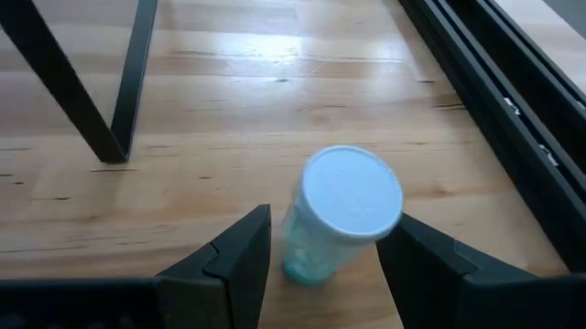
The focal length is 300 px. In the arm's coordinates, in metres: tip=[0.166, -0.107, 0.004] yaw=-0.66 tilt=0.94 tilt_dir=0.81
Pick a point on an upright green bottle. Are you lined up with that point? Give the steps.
Upright green bottle: at (334, 219)
Going straight down, the gripper lands at: (328, 215)
Gap right in the picture ≈ -0.007 m, ignoring height (the point only appears right of the landing spot because of the viewpoint)
Gap up in the picture ≈ -0.017 m
Picture right, in the arm's axes = (cos(yaw), sin(yaw)) = (cos(-0.66), sin(-0.66)) = (0.790, -0.613)
Picture up, in the arm's axes = (-sin(yaw), cos(yaw)) = (0.613, 0.790)
Move = gap right × picture right + gap up × picture up = -0.007 × (0.790, -0.613) + (-0.017) × (0.613, 0.790) = (-0.016, -0.009) m
Target = tip + move = (0.166, -0.107) + (-0.016, -0.009) = (0.150, -0.116) m
Distance to move = √((-0.016)² + (-0.009)²) = 0.018 m
Lined up (within 0.02 m)? 0.018 < 0.02, so yes
